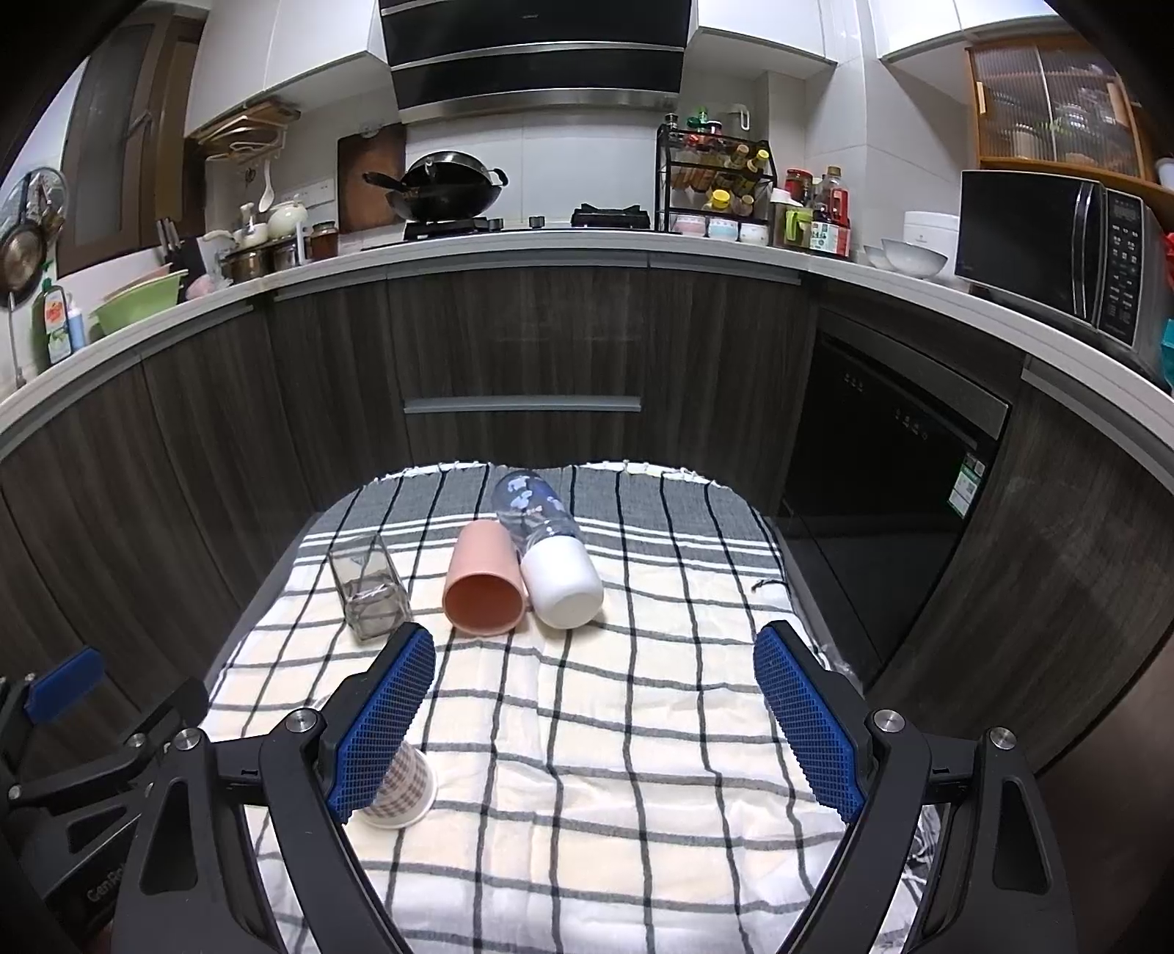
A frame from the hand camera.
### If a hand at the photo's centre reaches for the paper cup at 405,796, does it go right or left?
left

### Suppose the photo is turned upside down. Does the paper cup at 405,796 end up nearer the top than the pink cup at 483,601?
yes

